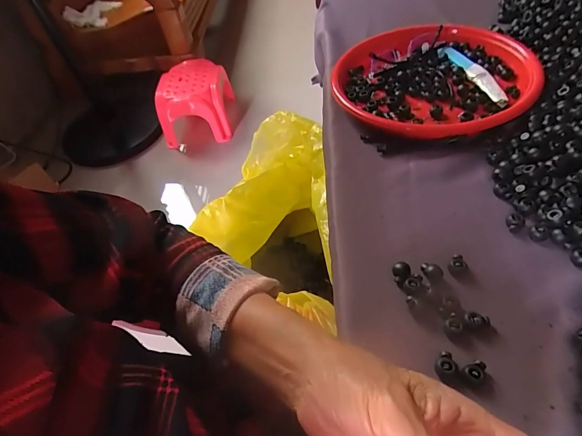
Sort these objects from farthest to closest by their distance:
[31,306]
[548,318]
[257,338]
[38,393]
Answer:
[548,318]
[257,338]
[31,306]
[38,393]

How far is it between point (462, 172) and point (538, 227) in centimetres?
9.7

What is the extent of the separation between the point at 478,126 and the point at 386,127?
10.2 centimetres

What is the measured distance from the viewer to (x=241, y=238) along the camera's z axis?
23.63 inches

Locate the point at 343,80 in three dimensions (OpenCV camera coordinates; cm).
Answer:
(7.7, -20.7, 55.0)

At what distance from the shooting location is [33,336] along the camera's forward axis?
0.175 meters

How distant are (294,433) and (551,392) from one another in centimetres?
19.0

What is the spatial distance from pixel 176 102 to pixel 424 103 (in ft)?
3.263

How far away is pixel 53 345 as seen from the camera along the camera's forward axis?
0.177 metres

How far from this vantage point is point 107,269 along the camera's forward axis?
252 mm

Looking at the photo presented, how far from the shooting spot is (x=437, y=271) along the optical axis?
1.093ft

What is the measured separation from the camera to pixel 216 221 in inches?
22.60

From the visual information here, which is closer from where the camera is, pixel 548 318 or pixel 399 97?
pixel 548 318

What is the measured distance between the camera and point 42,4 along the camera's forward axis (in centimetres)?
102.0

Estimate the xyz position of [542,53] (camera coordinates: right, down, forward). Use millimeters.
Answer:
(358, -236, 533)

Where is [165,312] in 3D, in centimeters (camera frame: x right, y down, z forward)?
(-10.9, 8.2, 31.0)

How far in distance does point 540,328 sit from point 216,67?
1341 millimetres

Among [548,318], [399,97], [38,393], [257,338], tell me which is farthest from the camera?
[399,97]

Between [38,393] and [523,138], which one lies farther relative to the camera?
[523,138]

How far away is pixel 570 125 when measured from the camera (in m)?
0.396

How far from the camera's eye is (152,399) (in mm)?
205

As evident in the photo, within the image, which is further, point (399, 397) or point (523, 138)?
point (523, 138)

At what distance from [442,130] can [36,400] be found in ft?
1.455
